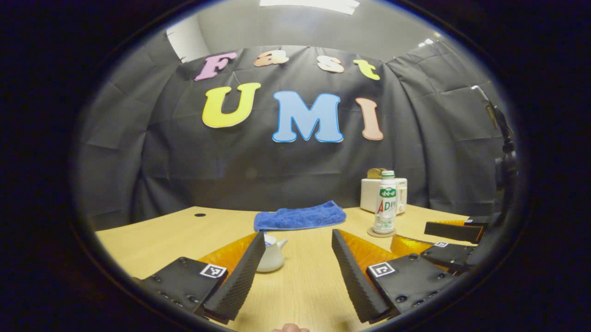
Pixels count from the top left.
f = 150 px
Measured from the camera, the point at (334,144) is 0.736 m away.
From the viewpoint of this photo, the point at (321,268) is 0.229 m away.
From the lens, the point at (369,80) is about 0.802 m away.
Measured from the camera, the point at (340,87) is 0.775 m away.
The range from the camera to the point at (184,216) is 0.493 m.
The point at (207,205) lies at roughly 0.692 m from the camera.
